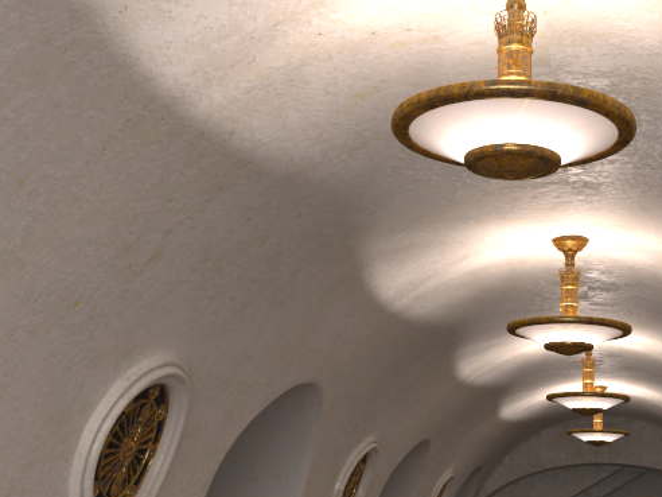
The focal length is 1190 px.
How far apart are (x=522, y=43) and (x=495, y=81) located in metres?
0.55

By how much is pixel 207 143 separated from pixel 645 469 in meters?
20.3

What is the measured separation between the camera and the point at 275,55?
18.3ft

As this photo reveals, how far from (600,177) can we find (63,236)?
3.76 metres

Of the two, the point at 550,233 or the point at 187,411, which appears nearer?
the point at 187,411

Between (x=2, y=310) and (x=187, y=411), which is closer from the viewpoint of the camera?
(x=2, y=310)

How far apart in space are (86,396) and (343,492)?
664cm

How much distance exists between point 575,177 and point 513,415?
39.6ft

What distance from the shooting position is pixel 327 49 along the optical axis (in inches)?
223

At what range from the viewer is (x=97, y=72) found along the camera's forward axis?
4997 millimetres

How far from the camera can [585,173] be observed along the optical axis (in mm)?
7850

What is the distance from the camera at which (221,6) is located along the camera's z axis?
5.02 meters

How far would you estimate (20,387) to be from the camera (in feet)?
20.0

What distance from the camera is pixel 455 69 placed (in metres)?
6.16

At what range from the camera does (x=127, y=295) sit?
259 inches

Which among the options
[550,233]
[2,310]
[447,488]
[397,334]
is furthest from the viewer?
[447,488]

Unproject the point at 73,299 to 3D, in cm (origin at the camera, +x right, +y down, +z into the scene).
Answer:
(-128, 26, 614)

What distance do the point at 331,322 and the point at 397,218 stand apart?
1.53 m

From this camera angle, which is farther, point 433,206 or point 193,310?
point 433,206

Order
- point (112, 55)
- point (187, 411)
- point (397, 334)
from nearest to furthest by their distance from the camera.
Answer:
point (112, 55) < point (187, 411) < point (397, 334)

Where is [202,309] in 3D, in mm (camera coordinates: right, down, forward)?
(-784, 376, 7477)

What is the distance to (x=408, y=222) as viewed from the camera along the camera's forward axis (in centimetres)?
844

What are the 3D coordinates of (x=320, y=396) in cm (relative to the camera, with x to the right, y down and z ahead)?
(-9, 133, 1071)
